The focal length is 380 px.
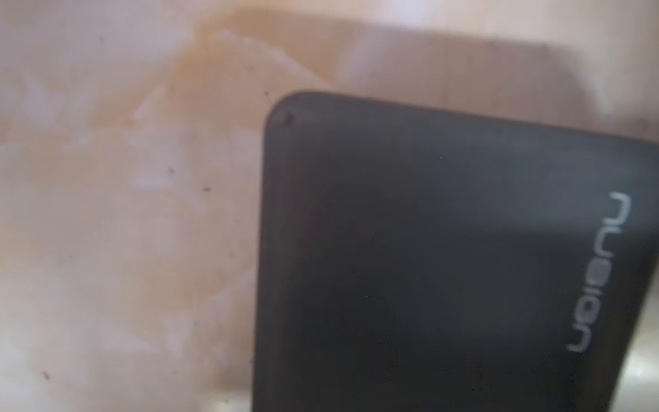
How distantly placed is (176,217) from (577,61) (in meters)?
0.095

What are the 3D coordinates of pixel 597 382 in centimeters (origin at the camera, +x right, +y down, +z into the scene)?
(4.9, 3.0, 6.3)

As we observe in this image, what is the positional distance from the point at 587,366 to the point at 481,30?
6.5 cm

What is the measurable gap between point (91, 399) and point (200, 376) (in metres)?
0.031

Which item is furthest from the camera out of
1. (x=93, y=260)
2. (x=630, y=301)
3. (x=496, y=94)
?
(x=93, y=260)

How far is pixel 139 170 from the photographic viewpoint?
0.313 feet

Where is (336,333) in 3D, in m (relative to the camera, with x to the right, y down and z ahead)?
(0.002, 0.022, 0.069)

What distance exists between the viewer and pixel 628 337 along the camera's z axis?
61 mm

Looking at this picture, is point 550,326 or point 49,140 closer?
point 550,326

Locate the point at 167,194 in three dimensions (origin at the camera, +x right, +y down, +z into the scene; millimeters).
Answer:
(-37, -2, 96)

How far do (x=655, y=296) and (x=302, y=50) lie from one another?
97mm

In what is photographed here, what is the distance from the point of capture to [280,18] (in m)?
0.084

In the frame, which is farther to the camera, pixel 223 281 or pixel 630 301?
pixel 223 281

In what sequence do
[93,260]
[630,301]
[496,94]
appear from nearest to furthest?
[630,301] → [496,94] → [93,260]

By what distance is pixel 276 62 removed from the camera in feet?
0.282

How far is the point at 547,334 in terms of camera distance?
0.206 ft

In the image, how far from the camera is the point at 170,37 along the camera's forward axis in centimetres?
8.8

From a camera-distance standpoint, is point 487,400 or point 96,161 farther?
point 96,161

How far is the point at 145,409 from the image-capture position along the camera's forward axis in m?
0.109

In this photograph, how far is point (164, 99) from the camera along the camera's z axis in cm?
9.1

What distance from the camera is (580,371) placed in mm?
63

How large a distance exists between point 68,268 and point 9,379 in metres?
0.037
